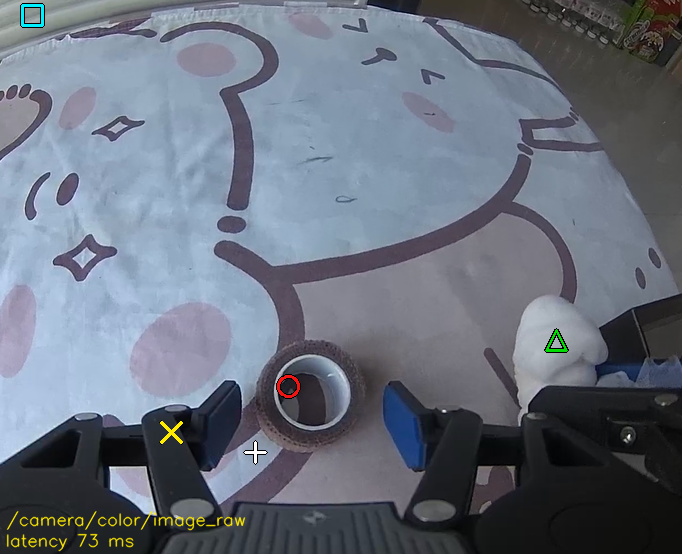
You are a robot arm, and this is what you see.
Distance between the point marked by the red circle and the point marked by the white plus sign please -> 33 millimeters
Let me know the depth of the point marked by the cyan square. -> 240 millimeters
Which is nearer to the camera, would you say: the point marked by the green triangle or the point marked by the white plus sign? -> the point marked by the green triangle
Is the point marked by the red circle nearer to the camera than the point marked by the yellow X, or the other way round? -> the point marked by the yellow X
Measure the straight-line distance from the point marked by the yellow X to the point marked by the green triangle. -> 116 millimeters
